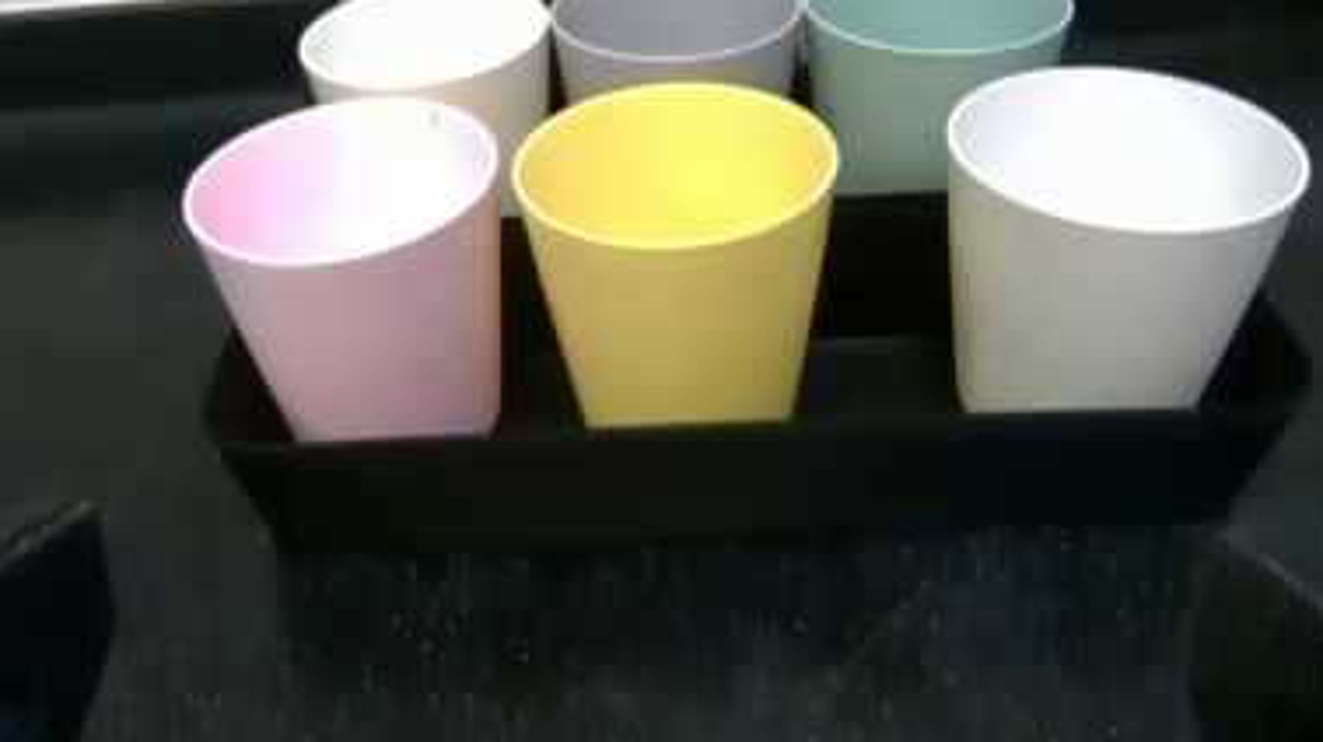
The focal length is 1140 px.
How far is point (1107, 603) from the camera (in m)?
0.27
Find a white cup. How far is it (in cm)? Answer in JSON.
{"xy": [1121, 239], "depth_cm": 25.9}
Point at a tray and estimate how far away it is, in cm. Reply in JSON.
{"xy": [757, 474], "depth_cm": 28.7}
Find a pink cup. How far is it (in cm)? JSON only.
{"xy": [351, 267], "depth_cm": 26.2}
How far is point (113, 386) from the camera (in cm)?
37.5
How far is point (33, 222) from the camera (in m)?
0.47
